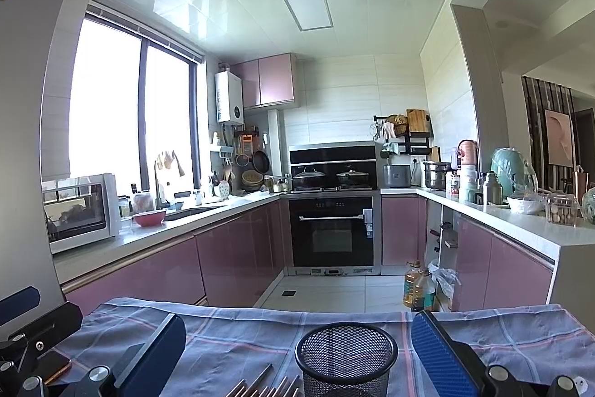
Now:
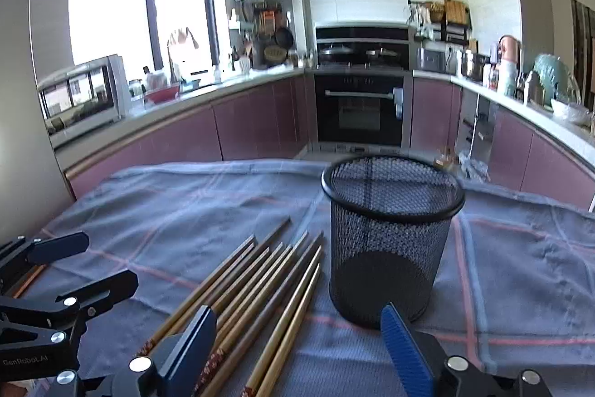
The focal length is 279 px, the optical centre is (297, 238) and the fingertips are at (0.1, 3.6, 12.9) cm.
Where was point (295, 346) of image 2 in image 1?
out of view
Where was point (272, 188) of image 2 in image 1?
[255, 336]
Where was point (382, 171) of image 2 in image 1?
[340, 340]
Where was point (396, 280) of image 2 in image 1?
out of view
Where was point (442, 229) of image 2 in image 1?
[385, 378]
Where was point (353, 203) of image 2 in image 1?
[319, 371]
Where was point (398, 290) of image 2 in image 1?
out of view
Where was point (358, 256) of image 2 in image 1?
[326, 394]
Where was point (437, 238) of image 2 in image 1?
[382, 384]
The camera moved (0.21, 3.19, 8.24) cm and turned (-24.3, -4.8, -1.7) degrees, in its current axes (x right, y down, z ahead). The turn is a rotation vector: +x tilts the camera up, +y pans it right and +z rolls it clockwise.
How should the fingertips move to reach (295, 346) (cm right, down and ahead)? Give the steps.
Match in image 1: out of view, so can't triangulate
Estimated depth ≈ 17.8 cm
Right of the camera ≈ -0.1 cm
Down from the camera ≈ 7.2 cm
Offset = (right, down, depth) - fingertips = (-0.1, 7.2, 17.8) - (0.1, 3.6, 12.9) = (-0.2, 3.6, 4.9) cm
Between the fingers? no
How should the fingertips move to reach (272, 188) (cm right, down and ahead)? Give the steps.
Match in image 1: (255, 336)
Lens distortion: too large to triangulate
Estimated depth ≈ 35.8 cm
Right of the camera ≈ -3.3 cm
Down from the camera ≈ -6.6 cm
Offset = (right, down, depth) - fingertips = (-3.3, -6.6, 35.8) - (0.1, 3.6, 12.9) = (-3.4, -10.2, 22.9) cm
Between the fingers? no
